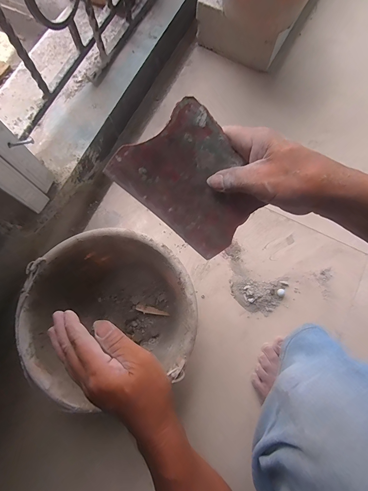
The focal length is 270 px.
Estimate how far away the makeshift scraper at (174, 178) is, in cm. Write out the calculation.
Opposite edges: (116, 150), (230, 245)
Actual size ~ 16.8 cm
Size in pixels = sqrt((230 - 116)**2 + (245 - 150)**2) = 148 px
Depth = focal length * actual size / size in pixels = 270 * 16.8 / 148 = 30.6 cm
